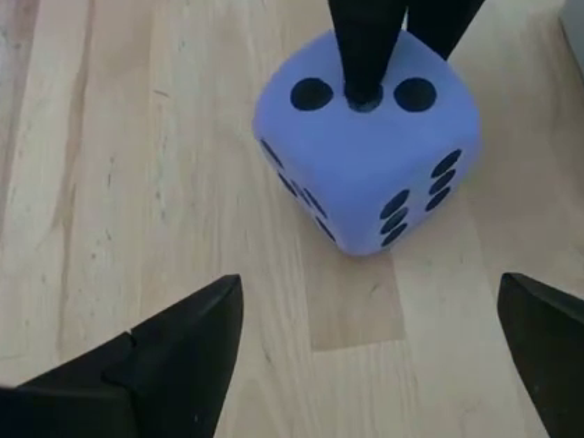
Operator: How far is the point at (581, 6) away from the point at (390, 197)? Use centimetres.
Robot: 16.8
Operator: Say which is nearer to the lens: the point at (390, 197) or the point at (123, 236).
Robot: point at (390, 197)
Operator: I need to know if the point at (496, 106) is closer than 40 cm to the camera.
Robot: yes
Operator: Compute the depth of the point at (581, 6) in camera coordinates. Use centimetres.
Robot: 23.2
